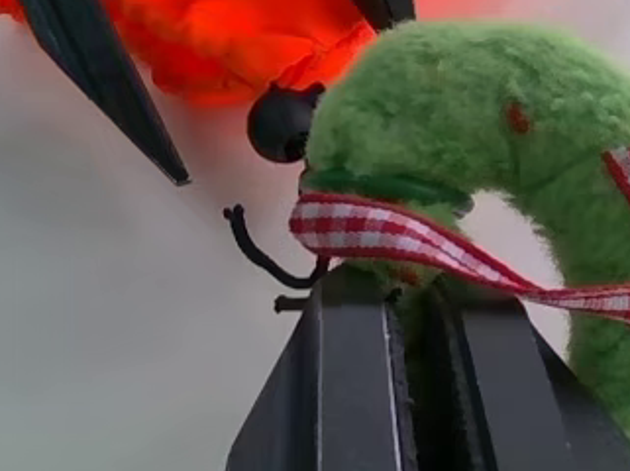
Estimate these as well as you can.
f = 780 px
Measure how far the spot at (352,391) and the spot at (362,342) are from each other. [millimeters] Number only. 8
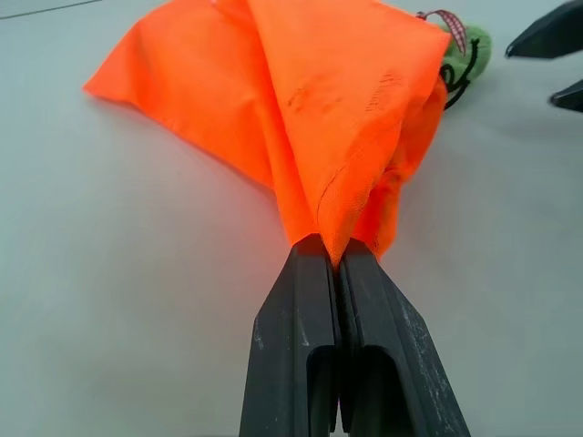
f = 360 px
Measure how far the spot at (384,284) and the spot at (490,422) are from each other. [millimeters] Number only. 74
